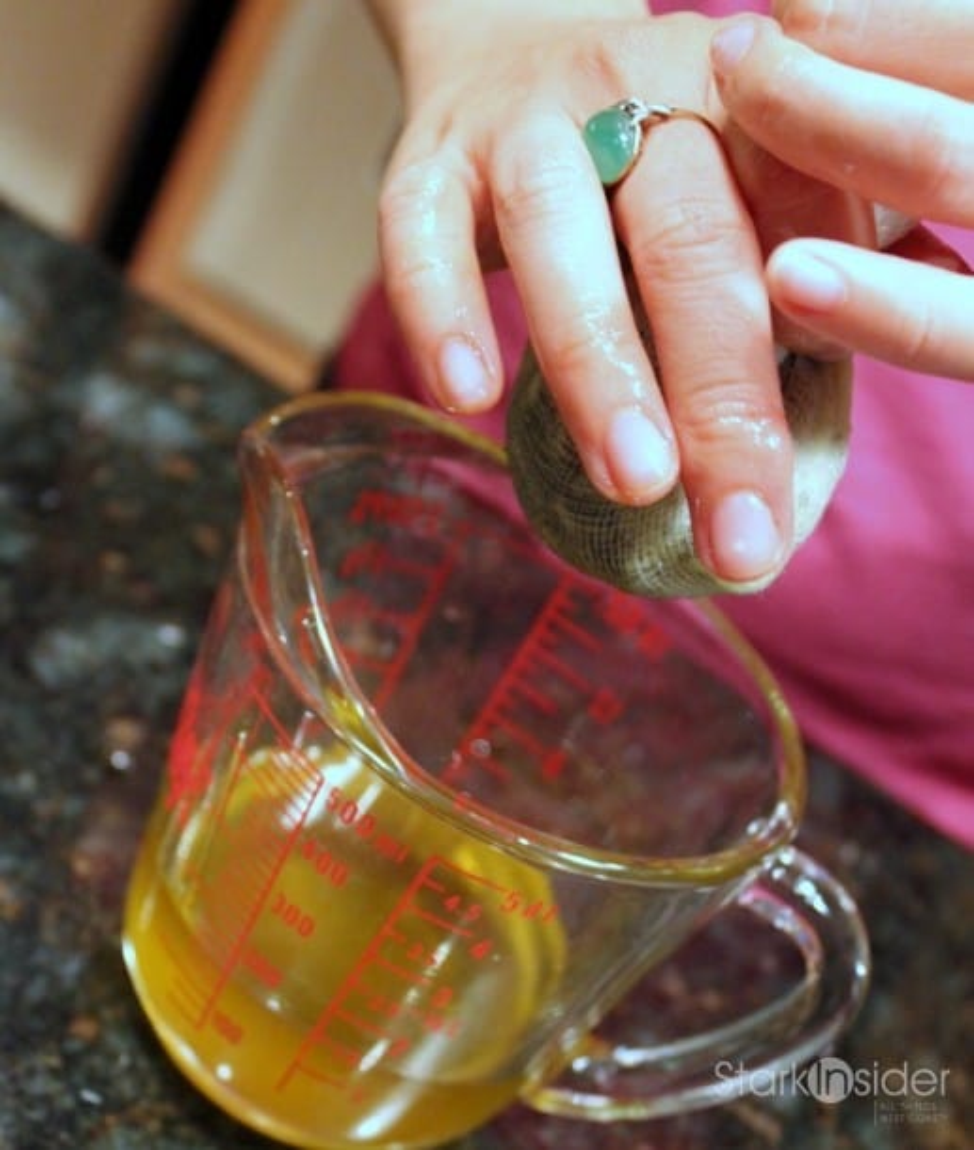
How much distance lies between the measuring cup handle located at (x=746, y=1035) and the measuring cup spout located at (x=285, y=564), point to point in cm?
11.7 centimetres
Depth of the glass rim located at (x=524, y=832) from the viewer in cm?
36.3 centimetres
Give me the depth of the measuring cup spout located at (x=285, y=564). I need it in cm.
39.0 centimetres
How far away does the measuring cup handle located at (x=746, y=1035) sit from the point where this was shot in cm?
41.8 centimetres
